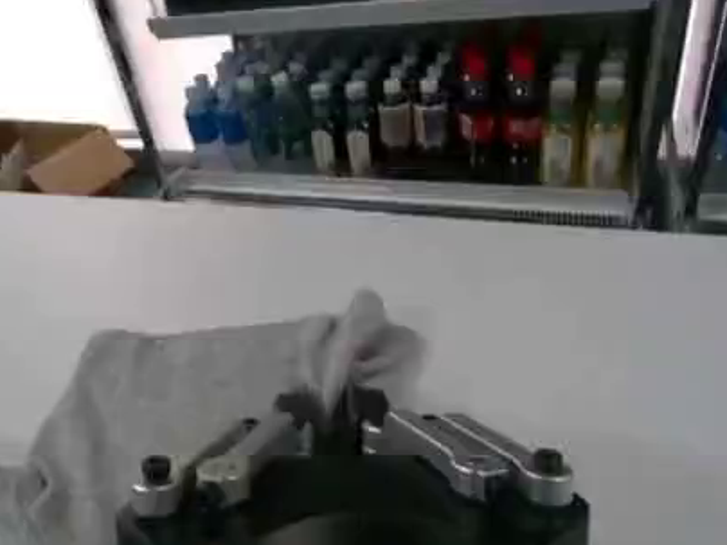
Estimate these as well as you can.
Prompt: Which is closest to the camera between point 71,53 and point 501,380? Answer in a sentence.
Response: It's point 501,380.

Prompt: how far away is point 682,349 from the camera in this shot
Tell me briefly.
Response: 21.4 centimeters from the camera.

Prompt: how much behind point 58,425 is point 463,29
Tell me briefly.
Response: 88.0 centimeters farther.

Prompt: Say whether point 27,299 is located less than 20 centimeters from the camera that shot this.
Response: nope

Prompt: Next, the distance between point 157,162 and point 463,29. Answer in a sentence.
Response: They're about 140.5 centimeters apart.

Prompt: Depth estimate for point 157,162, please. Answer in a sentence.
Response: That's 214.7 centimeters.

